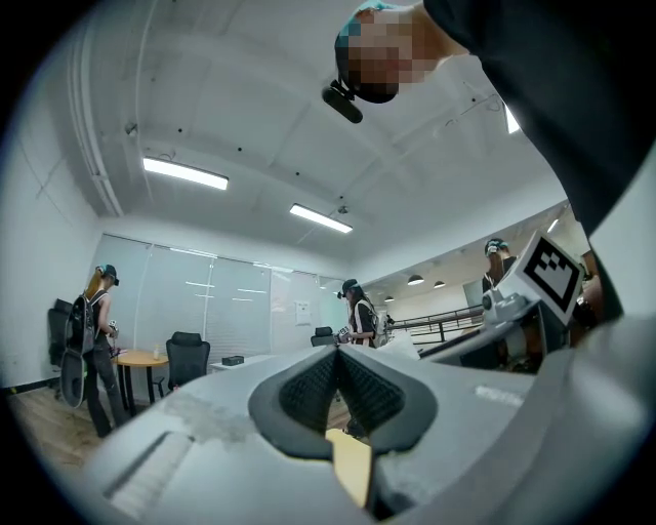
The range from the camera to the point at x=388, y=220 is 3.4 m.
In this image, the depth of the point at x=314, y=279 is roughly 3.3 m.
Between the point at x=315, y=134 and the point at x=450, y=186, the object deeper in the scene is the point at x=450, y=186.
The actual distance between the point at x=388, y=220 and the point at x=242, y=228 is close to 3.1 m.
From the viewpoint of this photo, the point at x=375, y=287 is 6.0 m away.
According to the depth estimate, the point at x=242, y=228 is 2.6 m from the camera.
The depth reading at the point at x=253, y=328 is 2.2 m.
